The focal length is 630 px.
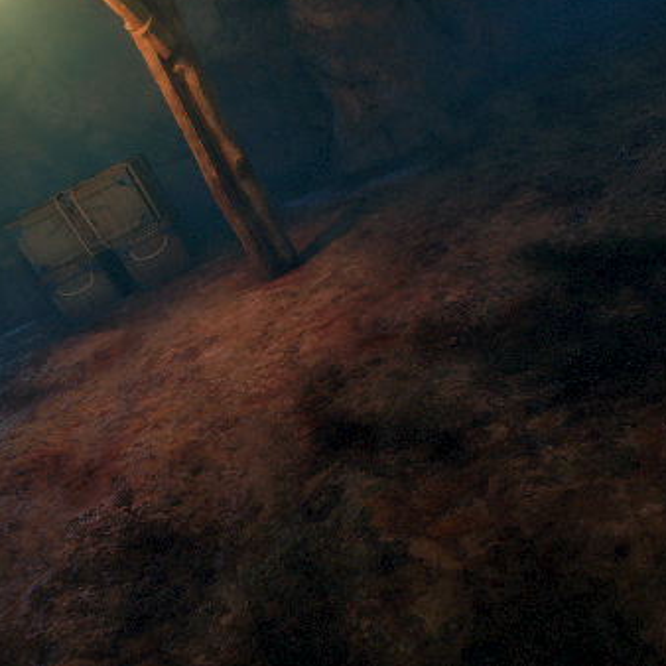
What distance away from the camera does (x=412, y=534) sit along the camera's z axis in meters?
2.97

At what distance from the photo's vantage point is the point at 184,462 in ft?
15.5

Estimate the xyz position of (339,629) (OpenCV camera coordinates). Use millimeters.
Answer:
(32, 1369, 2748)

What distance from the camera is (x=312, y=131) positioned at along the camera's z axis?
41.6 ft

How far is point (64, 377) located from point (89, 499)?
144 inches

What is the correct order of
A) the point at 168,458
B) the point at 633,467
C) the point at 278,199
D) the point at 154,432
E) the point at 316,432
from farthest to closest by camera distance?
the point at 278,199, the point at 154,432, the point at 168,458, the point at 316,432, the point at 633,467

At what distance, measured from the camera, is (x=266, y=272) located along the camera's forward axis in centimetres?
777

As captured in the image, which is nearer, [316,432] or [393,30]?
[316,432]

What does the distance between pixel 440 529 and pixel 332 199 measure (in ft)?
25.0

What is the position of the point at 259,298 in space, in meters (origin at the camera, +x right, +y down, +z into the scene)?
(-0.81, -0.34, 7.19)

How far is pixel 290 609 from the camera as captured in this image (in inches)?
117

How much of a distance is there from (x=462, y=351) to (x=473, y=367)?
1.12ft

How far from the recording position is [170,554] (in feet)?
12.7

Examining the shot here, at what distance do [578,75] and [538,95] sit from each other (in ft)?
1.86

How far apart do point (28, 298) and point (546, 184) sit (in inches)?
381

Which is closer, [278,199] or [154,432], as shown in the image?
[154,432]

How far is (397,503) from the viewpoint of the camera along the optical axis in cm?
322

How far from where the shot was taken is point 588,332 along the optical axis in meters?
4.07

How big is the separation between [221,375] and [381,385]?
191cm

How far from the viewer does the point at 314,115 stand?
40.6 ft

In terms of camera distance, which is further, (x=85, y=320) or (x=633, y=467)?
(x=85, y=320)

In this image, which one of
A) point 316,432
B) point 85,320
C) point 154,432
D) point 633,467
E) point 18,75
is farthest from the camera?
point 18,75

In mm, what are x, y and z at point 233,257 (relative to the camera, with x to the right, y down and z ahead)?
(-1474, -1070, 9772)
